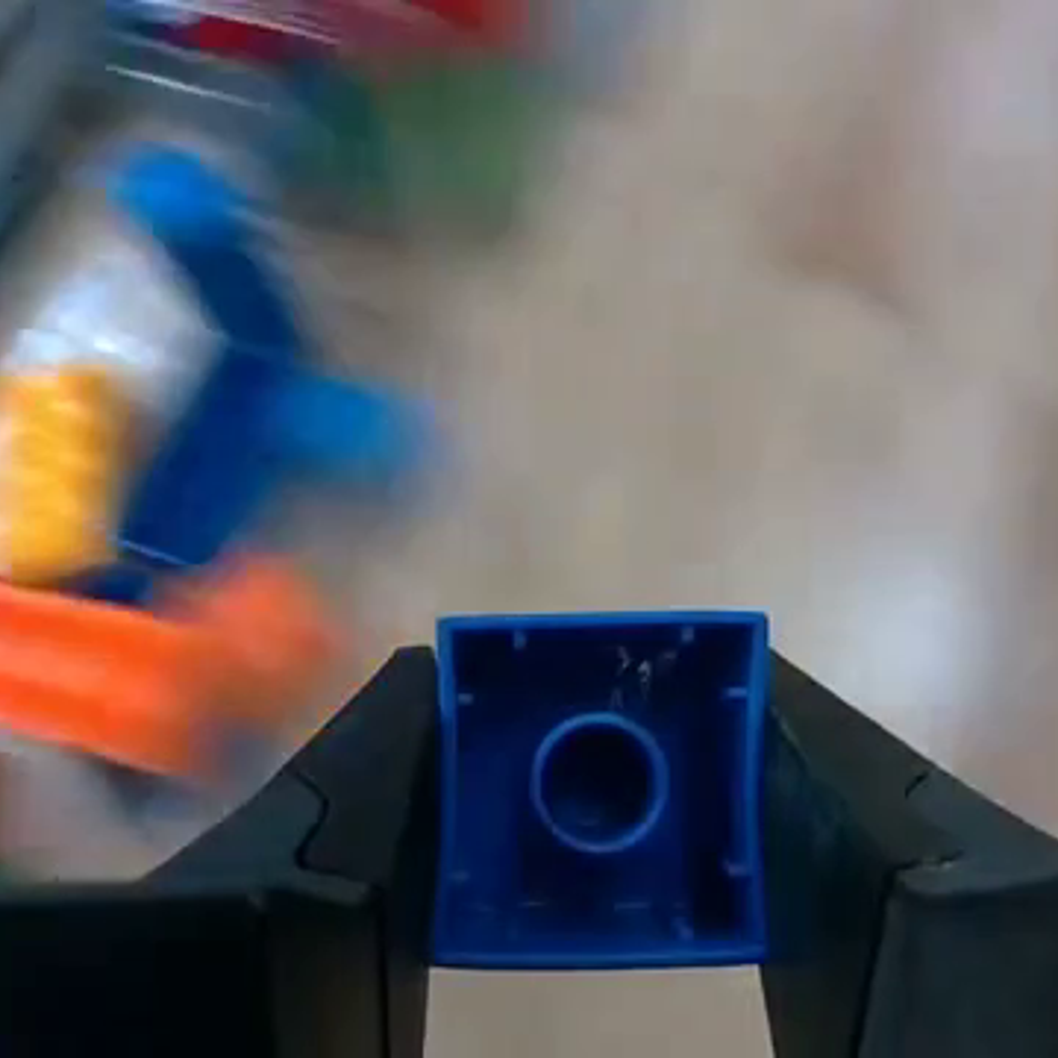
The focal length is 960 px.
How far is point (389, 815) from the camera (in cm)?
7.0
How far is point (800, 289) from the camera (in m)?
0.264
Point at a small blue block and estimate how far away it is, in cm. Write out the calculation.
Pixel: (603, 703)
Opposite edges: (597, 969), (601, 616)
Size in the image = √((601 - 597)² + (969 - 616)²) = 353 px
True size ≈ 3.2 cm
Distance = focal length × true size / size in the image = 960 × 3.2 / 353 = 8.7 cm
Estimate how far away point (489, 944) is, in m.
0.087
